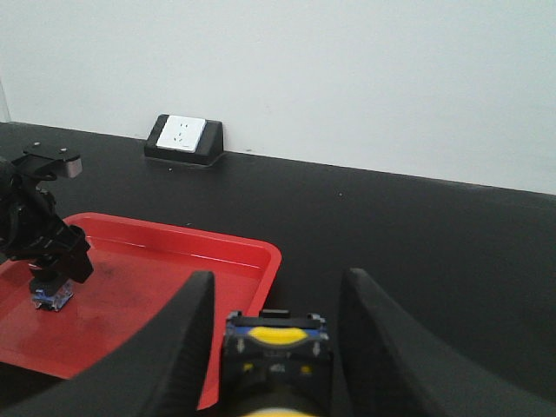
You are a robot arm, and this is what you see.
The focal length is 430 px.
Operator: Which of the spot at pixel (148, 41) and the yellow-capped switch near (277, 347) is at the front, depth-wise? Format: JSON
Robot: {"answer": "yellow-capped switch near (277, 347)"}
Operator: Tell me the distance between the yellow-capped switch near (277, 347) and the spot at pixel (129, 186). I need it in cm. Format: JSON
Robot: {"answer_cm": 73.9}
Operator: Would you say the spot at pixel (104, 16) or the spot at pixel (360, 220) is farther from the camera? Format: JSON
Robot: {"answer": "spot at pixel (104, 16)"}
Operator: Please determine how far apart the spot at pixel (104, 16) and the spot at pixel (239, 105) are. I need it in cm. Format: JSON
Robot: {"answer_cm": 33.0}
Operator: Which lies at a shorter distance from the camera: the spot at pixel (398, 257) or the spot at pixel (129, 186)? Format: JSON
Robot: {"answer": "spot at pixel (398, 257)"}
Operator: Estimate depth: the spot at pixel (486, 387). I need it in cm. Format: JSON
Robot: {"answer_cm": 6.6}
